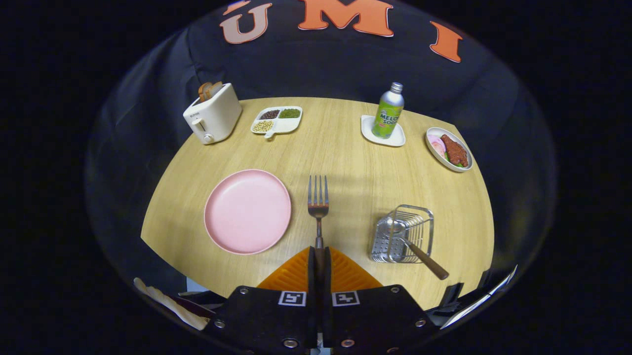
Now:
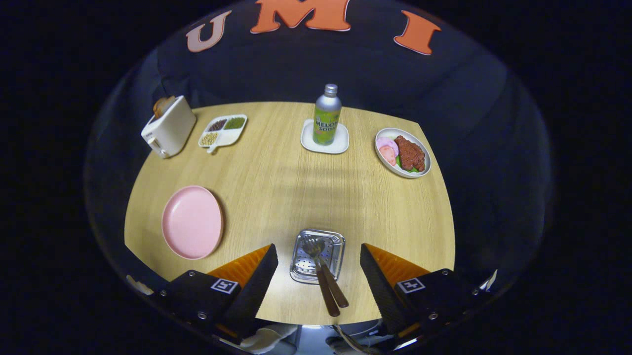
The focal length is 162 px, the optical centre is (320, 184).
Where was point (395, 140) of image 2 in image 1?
[441, 138]
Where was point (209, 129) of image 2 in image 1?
[261, 117]
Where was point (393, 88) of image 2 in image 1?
[431, 92]
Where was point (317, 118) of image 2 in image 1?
[382, 111]
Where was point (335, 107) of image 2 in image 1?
[400, 102]
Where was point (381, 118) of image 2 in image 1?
[424, 118]
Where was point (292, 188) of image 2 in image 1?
[362, 176]
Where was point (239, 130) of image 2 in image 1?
[296, 119]
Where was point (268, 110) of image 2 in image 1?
[320, 104]
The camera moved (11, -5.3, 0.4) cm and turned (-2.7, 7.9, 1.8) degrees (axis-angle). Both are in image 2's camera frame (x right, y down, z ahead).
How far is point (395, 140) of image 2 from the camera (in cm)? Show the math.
In image 1: (441, 138)
Lens distortion: too large to triangulate
Estimated depth ≈ 45.2 cm
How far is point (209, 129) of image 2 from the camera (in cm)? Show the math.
In image 1: (261, 117)
Lens distortion: too large to triangulate
Estimated depth ≈ 43.2 cm
